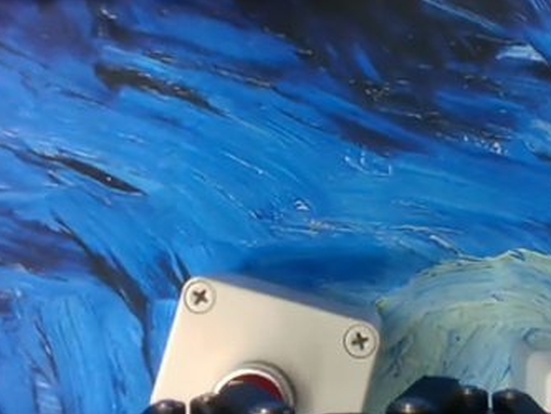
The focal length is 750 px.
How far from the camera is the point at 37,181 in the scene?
37.0 cm

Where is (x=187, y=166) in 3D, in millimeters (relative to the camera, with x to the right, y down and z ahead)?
(-41, -19, 361)

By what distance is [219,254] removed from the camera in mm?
357

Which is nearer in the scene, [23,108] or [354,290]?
[354,290]

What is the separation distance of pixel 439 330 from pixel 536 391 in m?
0.068

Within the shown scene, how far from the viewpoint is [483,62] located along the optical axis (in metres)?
0.344

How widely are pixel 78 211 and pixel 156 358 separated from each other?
79 millimetres

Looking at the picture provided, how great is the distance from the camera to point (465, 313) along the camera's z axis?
340 mm

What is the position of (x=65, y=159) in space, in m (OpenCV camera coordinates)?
(-0.099, -0.023, 0.369)

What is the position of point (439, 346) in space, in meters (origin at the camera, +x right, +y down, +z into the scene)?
(0.075, 0.065, 0.341)

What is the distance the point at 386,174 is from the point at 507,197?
0.189 ft

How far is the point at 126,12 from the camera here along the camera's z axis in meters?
0.367

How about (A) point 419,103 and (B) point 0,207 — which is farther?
(B) point 0,207

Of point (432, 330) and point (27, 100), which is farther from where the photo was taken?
point (27, 100)

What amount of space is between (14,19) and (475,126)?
0.748 feet

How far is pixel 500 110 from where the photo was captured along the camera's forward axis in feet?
1.122

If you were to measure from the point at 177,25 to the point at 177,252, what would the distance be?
0.109 meters

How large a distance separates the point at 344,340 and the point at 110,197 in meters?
0.151

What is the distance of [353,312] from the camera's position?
0.958 ft

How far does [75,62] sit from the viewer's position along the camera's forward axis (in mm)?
370

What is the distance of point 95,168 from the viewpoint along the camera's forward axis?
1.203ft
